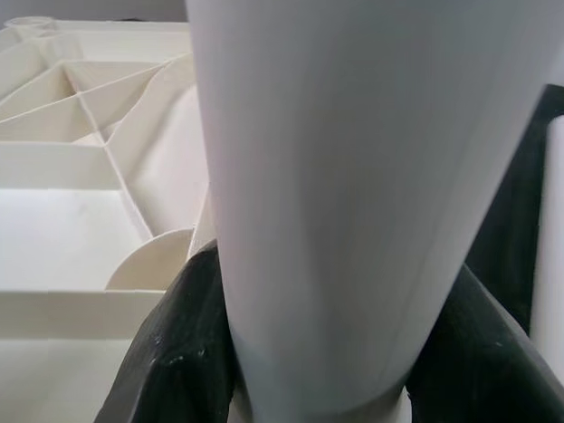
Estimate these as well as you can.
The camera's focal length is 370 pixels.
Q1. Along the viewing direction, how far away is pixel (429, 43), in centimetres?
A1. Approximately 4.3 cm

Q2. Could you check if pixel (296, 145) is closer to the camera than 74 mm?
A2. Yes

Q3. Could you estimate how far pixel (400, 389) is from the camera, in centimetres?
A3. Approximately 6.6 cm

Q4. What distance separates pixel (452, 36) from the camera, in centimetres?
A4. Approximately 4.3 cm

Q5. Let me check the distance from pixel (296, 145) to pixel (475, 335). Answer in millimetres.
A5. Approximately 40 mm

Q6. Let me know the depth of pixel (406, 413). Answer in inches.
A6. Approximately 2.8 in

